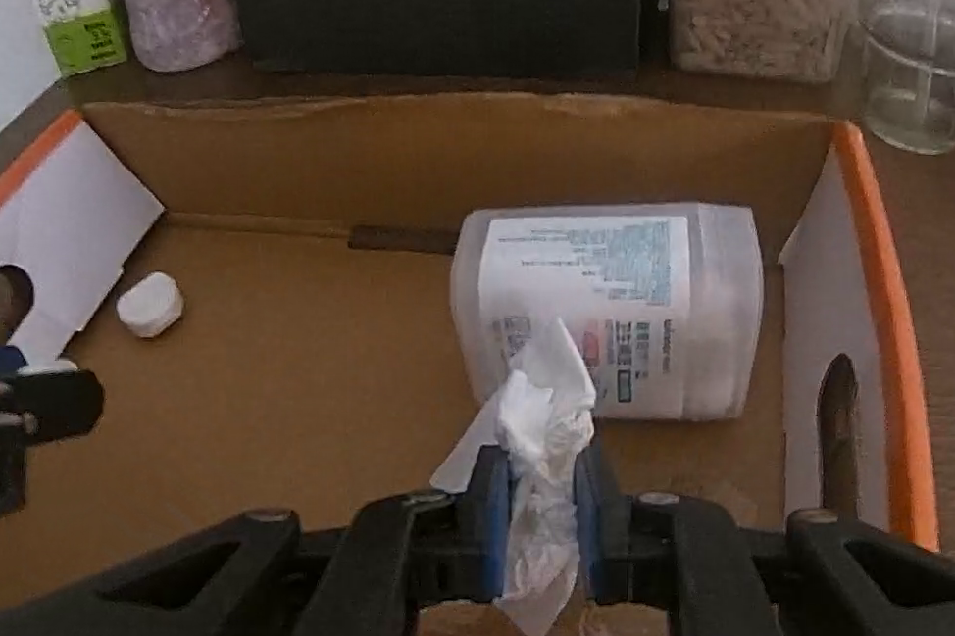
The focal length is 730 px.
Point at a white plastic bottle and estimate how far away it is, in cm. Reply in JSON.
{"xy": [608, 312], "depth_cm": 19.2}
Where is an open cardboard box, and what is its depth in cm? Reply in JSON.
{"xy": [460, 119], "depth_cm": 25.3}
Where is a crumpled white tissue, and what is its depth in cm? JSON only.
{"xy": [546, 435], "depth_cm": 12.4}
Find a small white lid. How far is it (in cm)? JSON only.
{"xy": [149, 308], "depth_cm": 27.1}
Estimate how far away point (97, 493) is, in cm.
22.3
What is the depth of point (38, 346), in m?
0.250
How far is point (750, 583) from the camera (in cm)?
7.3
